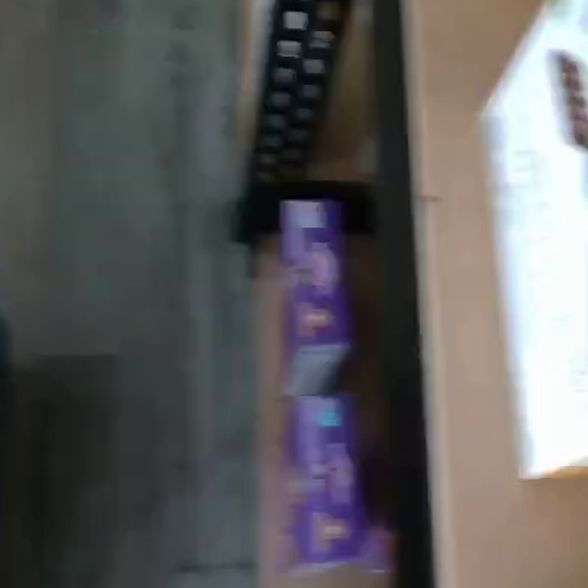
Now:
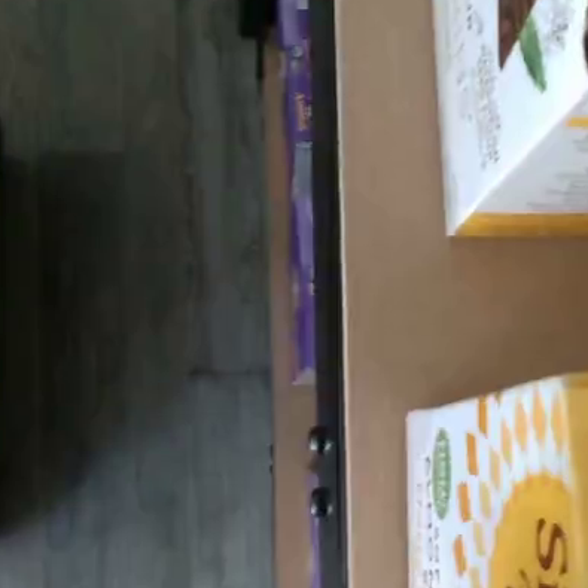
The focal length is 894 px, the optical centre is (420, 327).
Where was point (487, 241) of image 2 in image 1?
[560, 483]
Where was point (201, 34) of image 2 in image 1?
[194, 242]
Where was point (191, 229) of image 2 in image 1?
[180, 424]
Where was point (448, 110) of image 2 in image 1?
[529, 378]
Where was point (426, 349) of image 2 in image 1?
[516, 581]
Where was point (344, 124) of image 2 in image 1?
[438, 386]
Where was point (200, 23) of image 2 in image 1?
[193, 231]
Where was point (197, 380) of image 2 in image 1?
[183, 576]
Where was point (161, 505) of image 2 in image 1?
out of view
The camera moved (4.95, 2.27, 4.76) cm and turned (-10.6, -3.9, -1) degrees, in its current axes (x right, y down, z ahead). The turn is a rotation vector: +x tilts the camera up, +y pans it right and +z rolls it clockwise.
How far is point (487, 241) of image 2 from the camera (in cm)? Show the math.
Match in image 1: (560, 483)
Lens distortion: small
Corrected for the turn = (560, 483) rotated by (10.6, 3.9, 1) degrees = (619, 320)
Disparity in x = 619 - 487 = 132 px
Pixels from centre = 619 - 420 = 199 px
Depth = (focal length · move right - pixels from centre · move ahead) / disparity = (894 · 4.95 - 199 · 4.76) / 132 = (4425.3 - 947.24) / 132 = 3478.06 / 132 = 26.3 cm
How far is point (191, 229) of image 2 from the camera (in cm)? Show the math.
Match in image 1: (180, 424)
Lens distortion: small
Corrected for the turn = (180, 424) rotated by (10.6, 3.9, 1) degrees = (245, 254)
Disparity in x = 245 - 191 = 54 px
Pixels from centre = 245 - 420 = -175 px
Depth = (focal length · move right - pixels from centre · move ahead) / disparity = (894 · 4.95 - (-175) · 4.76) / 54 = (4425.3 - (-833)) / 54 = 5258.3 / 54 = 97.4 cm
